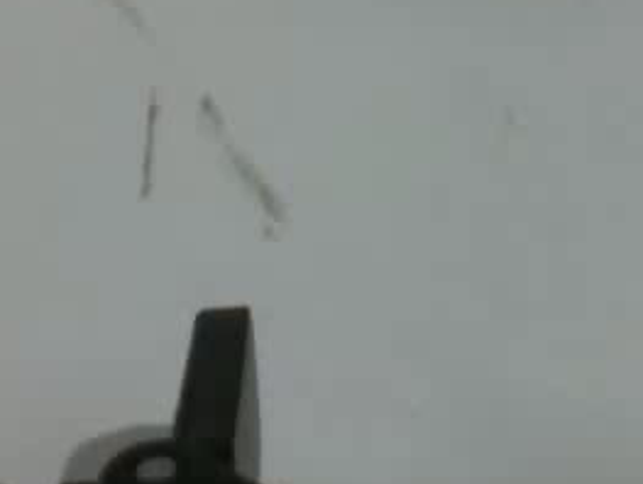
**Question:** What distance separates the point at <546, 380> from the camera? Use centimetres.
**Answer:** It's about 32.4 cm away.

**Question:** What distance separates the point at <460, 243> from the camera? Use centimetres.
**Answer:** It's about 33.8 cm away.

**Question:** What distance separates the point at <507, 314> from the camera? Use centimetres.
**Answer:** It's about 33.0 cm away.

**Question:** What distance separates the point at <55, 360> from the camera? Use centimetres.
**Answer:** It's about 35.6 cm away.

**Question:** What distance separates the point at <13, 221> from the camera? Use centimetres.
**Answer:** It's about 37.2 cm away.

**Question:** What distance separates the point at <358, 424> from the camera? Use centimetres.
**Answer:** It's about 33.2 cm away.

